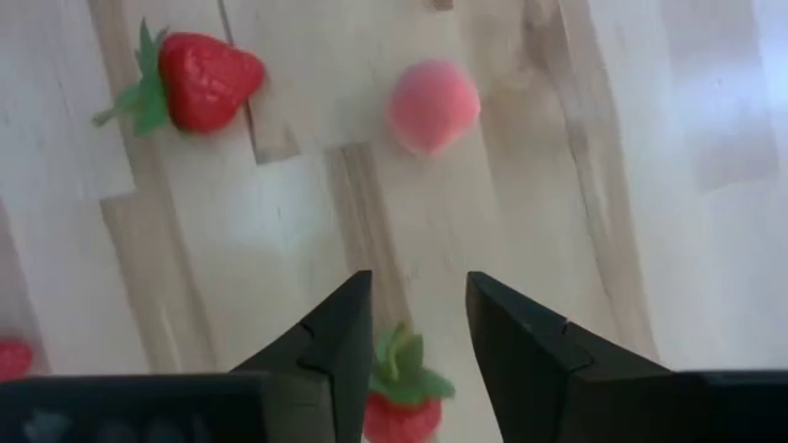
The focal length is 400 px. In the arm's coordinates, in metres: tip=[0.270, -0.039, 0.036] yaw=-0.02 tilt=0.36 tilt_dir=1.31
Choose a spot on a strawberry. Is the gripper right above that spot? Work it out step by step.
Strawberry: pixel (400, 400)
Where the gripper would land: (407, 267)
Gap right in the image: about -0.003 m
Gap up in the image: about -0.050 m
Image right, in the arm's axes = (cos(yaw), sin(yaw)) = (cos(-0.02), sin(-0.02)) = (1.000, -0.020)
Image up, in the arm's axes = (-sin(yaw), cos(yaw)) = (0.020, 1.000)
Move = gap right * image right + gap up * image up = -0.003 * (1.000, -0.020) + (-0.050) * (0.020, 1.000) = (-0.004, -0.050) m
Goal = tip + move = (0.270, -0.039) + (-0.004, -0.050) = (0.266, -0.089) m
Length of the move = sqrt((-0.004)^2 + (-0.050)^2) = 0.050 m
Lined up (within 0.02 m)? 0.050 >= 0.02, so no
